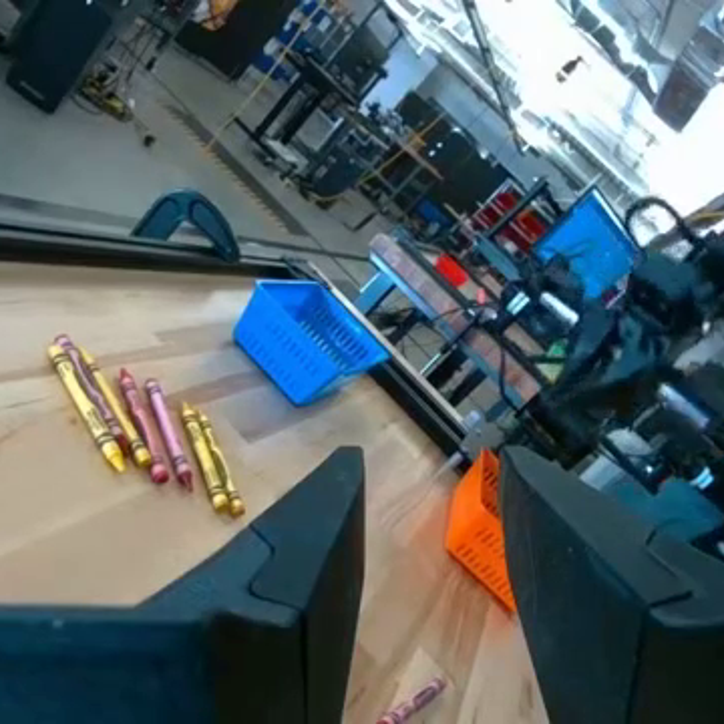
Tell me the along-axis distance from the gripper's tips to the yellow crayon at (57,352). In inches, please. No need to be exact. Counting only the direction the gripper points, the yellow crayon at (57,352) is ahead of the jaw tips by 10 inches.
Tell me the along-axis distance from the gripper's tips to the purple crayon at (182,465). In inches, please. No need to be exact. Counting only the direction the gripper points, the purple crayon at (182,465) is ahead of the jaw tips by 10 inches.
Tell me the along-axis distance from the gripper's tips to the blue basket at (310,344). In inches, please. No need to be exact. Counting only the direction the gripper points, the blue basket at (310,344) is ahead of the jaw tips by 17 inches.
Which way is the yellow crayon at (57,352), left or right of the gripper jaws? To center on the yellow crayon at (57,352), the arm must translate left.
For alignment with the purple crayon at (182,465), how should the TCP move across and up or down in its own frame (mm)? To center the purple crayon at (182,465) on the tool axis, the gripper moves 128 millimeters left and 129 millimeters down.
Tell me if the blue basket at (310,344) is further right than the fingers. no
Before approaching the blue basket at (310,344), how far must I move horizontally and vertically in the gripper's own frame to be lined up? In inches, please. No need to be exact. Aligning the claw with the blue basket at (310,344) in the gripper's own frame takes 3 inches left and 4 inches down.
